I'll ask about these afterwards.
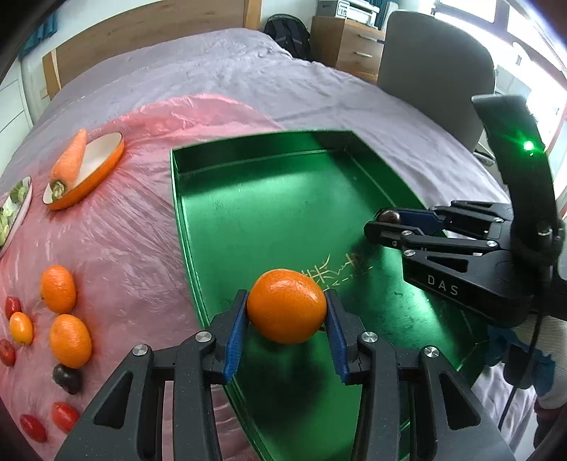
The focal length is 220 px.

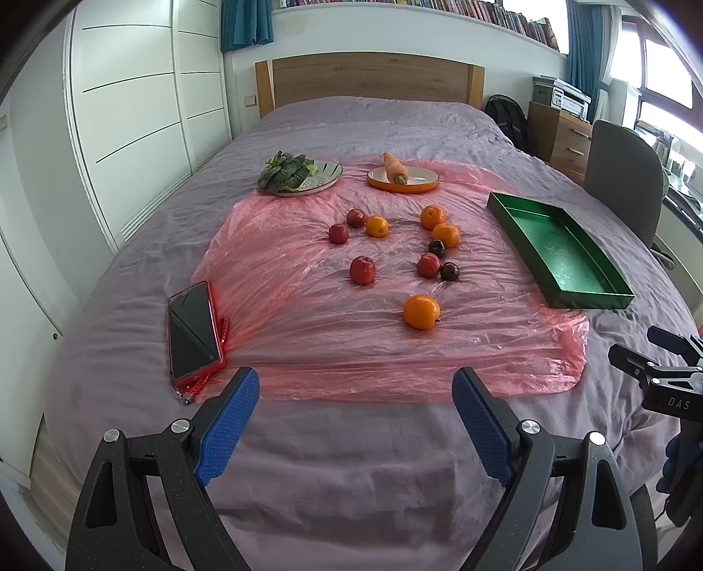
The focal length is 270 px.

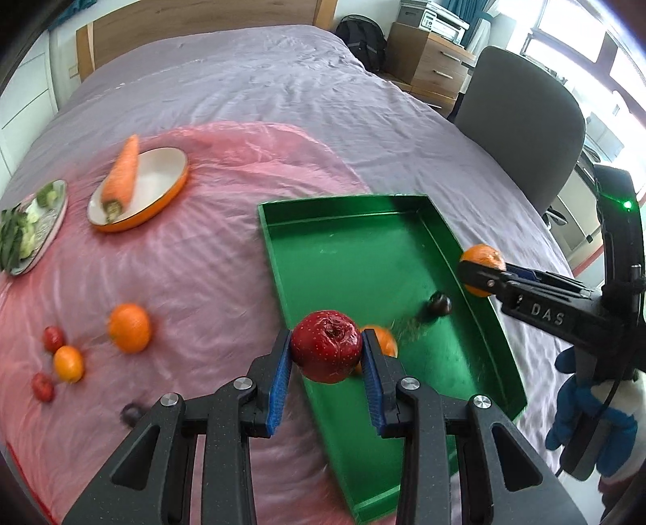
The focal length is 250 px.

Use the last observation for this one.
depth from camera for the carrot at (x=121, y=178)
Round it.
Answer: 0.22 m
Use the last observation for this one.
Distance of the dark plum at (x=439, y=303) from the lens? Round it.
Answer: 0.23 m
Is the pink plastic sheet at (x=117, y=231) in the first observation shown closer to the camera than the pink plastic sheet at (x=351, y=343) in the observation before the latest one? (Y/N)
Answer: Y
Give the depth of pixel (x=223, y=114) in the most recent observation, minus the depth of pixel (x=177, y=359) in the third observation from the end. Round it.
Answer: 0.33 m
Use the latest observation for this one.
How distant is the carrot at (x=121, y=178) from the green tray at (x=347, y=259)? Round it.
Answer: 0.31 m
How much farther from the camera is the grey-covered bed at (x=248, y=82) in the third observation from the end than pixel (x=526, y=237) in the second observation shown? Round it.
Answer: 0.06 m
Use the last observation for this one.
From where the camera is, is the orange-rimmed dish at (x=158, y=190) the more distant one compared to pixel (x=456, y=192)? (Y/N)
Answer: N
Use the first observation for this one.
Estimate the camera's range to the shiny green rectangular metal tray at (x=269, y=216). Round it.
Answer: 0.19 m
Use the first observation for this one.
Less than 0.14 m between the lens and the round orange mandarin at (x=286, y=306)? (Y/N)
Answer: Y
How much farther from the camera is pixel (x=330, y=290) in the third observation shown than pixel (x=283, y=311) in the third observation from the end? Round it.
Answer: 0.14 m
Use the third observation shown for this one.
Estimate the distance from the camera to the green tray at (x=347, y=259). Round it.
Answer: 0.26 m
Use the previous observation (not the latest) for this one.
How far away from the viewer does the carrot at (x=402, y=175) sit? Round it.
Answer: 0.55 m
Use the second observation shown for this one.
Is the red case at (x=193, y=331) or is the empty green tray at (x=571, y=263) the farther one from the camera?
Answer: the empty green tray
